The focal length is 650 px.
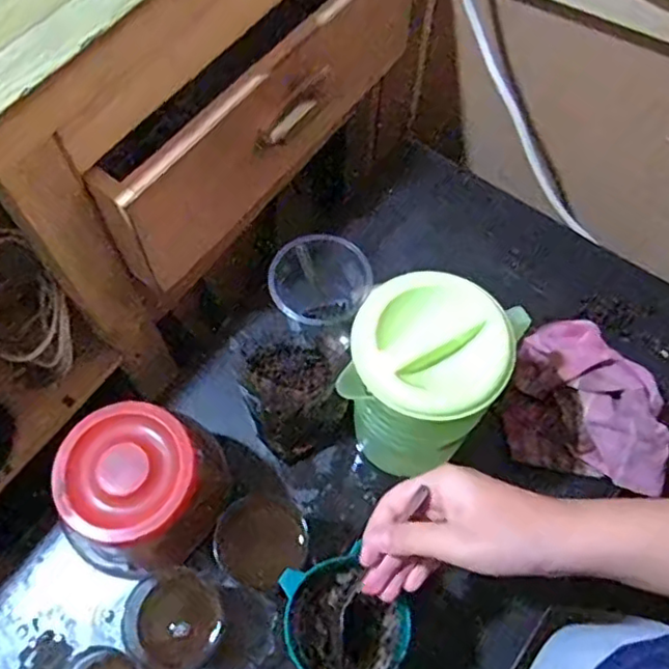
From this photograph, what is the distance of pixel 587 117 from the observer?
2.381 feet

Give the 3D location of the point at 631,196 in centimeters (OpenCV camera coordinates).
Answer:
(34.6, -16.2, 76.8)

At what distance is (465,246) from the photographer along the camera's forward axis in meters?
0.716

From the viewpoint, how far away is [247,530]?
21.14 inches

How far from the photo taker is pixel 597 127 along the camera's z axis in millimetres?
729

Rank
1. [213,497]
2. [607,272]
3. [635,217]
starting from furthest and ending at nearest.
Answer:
[635,217] > [607,272] > [213,497]

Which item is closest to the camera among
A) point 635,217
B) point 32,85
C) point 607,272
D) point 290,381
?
point 32,85

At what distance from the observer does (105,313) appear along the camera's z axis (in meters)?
0.598

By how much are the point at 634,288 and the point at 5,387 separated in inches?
25.61

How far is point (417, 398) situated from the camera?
1.424 feet

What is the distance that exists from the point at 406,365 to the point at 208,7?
1.133 ft

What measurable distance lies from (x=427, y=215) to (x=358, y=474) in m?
0.299

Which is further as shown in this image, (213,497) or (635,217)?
(635,217)

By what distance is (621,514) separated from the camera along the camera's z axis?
0.366 meters

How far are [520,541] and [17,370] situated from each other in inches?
20.18

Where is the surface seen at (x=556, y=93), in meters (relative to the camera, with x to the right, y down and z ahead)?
(0.246, -0.268, 0.724)

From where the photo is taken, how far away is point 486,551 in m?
0.373

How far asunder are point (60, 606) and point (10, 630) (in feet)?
0.146

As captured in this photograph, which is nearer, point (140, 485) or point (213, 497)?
point (140, 485)

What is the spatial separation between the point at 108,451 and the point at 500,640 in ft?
1.286

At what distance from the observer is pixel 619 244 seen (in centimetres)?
81.3

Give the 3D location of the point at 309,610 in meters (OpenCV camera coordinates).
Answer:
(-0.019, 0.200, 0.475)

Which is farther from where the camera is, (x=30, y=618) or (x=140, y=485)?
(x=30, y=618)
